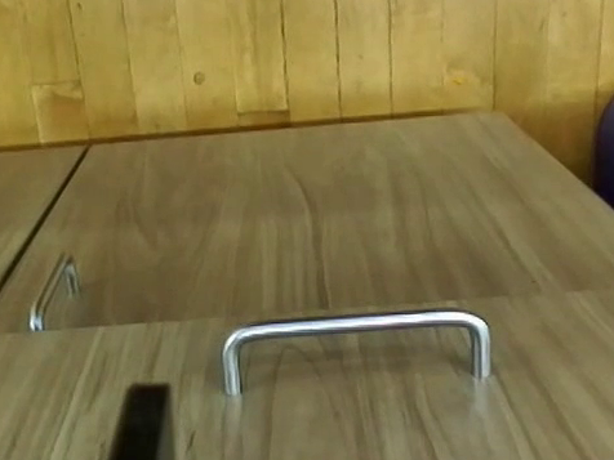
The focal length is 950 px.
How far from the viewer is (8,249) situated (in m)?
0.70

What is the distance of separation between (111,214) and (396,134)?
329 millimetres

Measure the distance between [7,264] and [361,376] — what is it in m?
0.36

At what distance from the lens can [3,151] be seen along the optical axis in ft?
3.27

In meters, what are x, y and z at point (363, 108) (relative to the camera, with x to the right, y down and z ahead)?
(0.063, -0.137, 1.109)

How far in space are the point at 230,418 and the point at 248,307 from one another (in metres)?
0.21

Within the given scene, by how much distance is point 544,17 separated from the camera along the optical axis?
1097 millimetres

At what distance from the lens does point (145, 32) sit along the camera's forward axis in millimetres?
1068

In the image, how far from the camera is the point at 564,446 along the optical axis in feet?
1.12

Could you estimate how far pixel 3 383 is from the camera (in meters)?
0.40

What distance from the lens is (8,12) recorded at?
3.442ft

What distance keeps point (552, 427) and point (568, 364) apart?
2.11 inches

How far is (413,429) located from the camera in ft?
1.17

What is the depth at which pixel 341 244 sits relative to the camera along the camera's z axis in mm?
674

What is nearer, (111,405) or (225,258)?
(111,405)

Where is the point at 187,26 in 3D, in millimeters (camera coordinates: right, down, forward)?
(-134, -224, 1069)

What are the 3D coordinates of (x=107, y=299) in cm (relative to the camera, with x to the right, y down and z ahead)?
(-12.7, 4.5, 59.6)

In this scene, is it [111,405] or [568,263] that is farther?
[568,263]

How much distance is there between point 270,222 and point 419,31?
1.474 ft

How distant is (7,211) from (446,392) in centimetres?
51.6

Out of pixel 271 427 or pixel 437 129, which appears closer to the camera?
pixel 271 427

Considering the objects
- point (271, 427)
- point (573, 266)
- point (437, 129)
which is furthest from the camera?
point (437, 129)

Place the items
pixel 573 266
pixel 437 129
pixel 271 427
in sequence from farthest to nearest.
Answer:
pixel 437 129 > pixel 573 266 > pixel 271 427
